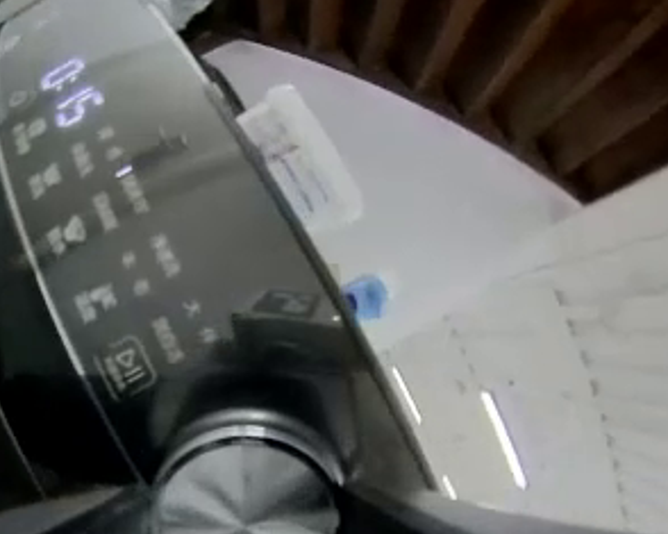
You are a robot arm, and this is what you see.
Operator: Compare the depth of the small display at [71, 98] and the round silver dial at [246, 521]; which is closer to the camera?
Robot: round silver dial
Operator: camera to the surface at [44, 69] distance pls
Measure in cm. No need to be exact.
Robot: 12
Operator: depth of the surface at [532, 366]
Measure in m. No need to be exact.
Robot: 2.83
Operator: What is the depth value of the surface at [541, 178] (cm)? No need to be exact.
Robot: 185
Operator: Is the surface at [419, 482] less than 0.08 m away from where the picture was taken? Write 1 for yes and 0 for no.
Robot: 0
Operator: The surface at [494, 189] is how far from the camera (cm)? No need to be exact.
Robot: 180
